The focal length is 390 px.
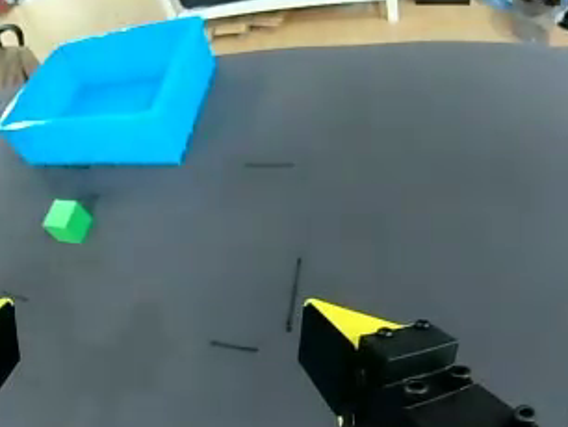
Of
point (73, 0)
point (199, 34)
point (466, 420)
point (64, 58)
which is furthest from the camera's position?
point (73, 0)

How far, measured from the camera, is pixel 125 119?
0.32 metres

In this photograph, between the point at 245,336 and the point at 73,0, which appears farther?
the point at 73,0

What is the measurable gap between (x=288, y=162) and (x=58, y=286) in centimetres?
24.0

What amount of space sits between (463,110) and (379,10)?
5.348 feet

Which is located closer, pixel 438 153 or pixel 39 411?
pixel 39 411

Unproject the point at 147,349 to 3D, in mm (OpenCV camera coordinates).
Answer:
(-96, 105, 271)

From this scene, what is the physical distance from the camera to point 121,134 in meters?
0.34

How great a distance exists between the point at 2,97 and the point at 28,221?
35.8 centimetres

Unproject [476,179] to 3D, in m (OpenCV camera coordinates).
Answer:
(0.168, -0.024, 0.309)

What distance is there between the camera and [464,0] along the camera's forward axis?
161.3cm

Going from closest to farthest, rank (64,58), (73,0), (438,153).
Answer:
(438,153) < (64,58) < (73,0)

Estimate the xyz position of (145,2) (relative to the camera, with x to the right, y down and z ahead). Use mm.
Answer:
(-849, -1393, 2204)

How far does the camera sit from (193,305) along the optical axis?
11.38 inches

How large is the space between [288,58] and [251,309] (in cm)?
29.8

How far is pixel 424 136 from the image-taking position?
343 millimetres

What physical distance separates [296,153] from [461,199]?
15.5 cm

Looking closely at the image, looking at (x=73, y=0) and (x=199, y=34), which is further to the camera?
(x=73, y=0)

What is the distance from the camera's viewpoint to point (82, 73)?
18.17 inches

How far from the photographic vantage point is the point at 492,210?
29.1 centimetres

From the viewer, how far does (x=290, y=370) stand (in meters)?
0.25

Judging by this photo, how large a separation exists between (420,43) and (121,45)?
0.37m

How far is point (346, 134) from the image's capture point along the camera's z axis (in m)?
0.36
